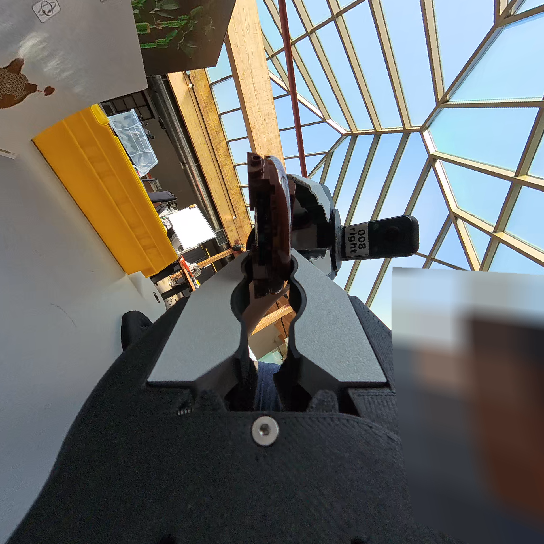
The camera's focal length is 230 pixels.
depth of the spot at pixel (100,255)
Answer in feet. -> 1.2 feet.
What's the spatial distance between the spot at pixel (220,354) and the pot located at (269,223) in feet? -> 0.2 feet.
How far from the camera would you say the pot located at (269,223) is in feet? -> 0.4 feet.
In this picture, how far from the camera is the yellow bin located at (103,191) in feet? -> 1.3 feet.
I'm trying to tell which is farther from the camera, the spot at pixel (533,66) or the spot at pixel (426,251). -> The spot at pixel (426,251).
Which one is closer to the lens, the spot at pixel (430,83) or the spot at pixel (390,93), in this image? -> The spot at pixel (430,83).
Estimate how far from the lens the spot at pixel (495,37) is. Answer in feet. -> 10.0 feet.
